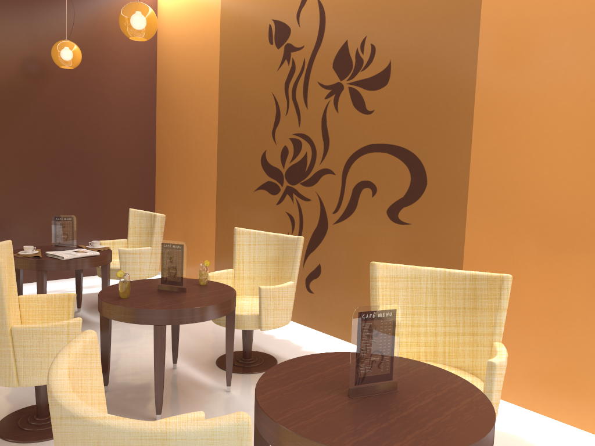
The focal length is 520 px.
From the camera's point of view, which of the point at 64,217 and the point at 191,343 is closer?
the point at 191,343

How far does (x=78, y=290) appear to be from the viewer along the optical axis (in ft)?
17.0

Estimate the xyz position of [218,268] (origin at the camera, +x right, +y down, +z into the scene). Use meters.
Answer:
(-0.89, 0.50, 5.77)

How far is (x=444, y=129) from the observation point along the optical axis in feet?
11.6

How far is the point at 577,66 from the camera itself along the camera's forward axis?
287cm

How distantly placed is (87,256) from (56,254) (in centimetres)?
25

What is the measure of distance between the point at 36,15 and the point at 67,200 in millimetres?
2075

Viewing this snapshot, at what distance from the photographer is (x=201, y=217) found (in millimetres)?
5999

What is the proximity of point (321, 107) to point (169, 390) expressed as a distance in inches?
101

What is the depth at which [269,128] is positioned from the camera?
4984 millimetres

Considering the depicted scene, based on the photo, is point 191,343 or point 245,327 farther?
point 191,343

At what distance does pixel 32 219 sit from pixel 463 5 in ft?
16.5

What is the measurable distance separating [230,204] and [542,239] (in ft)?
10.9

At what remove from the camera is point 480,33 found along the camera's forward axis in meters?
3.30

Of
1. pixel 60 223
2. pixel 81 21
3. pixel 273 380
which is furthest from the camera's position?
pixel 81 21

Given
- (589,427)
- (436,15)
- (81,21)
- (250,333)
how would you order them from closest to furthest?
(589,427), (436,15), (250,333), (81,21)

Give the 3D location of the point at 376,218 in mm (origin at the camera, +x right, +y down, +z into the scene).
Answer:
(616, -34, 4004)

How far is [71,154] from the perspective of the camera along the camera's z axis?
6.13 m

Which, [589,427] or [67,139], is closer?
[589,427]

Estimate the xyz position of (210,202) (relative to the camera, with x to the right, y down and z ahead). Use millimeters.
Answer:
(-993, -234, 5853)

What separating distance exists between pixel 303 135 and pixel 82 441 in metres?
3.81

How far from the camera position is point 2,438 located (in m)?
2.77

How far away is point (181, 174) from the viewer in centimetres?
633
